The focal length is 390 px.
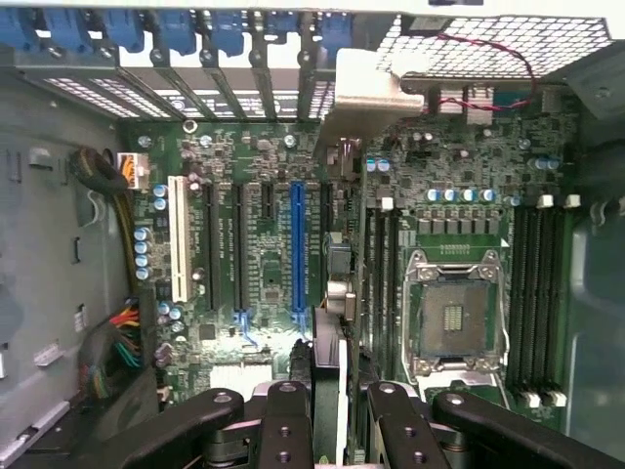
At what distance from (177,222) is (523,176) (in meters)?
0.248

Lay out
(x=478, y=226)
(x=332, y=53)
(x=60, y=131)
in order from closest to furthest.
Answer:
(x=332, y=53)
(x=60, y=131)
(x=478, y=226)

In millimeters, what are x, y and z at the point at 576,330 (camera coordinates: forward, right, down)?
(285, 198, 69)

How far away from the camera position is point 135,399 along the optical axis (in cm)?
22.5

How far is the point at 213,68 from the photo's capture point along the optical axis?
0.161 metres

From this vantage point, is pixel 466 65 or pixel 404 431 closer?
pixel 404 431

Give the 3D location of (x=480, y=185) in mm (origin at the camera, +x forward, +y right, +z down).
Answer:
(278, 123, -39)

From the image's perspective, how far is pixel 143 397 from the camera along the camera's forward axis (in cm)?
23.6

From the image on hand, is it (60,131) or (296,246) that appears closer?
(60,131)

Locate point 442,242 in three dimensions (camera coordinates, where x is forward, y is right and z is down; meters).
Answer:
(0.280, 0.096, 0.003)

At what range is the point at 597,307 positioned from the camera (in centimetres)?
26.6

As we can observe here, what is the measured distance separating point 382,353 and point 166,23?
24.2 cm

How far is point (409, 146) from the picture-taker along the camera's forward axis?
27.2cm

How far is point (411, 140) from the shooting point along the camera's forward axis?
0.889 feet

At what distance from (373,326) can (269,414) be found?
200mm

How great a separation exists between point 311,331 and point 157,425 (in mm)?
194

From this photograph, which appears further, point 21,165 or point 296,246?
point 296,246

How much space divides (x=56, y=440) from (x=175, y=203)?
0.475 feet

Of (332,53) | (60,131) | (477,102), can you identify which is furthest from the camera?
(477,102)

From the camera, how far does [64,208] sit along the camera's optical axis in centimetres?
20.2

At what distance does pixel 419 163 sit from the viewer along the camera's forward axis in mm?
274

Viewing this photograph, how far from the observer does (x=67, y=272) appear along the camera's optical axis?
0.670 feet

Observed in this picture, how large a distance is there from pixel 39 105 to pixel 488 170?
0.275m
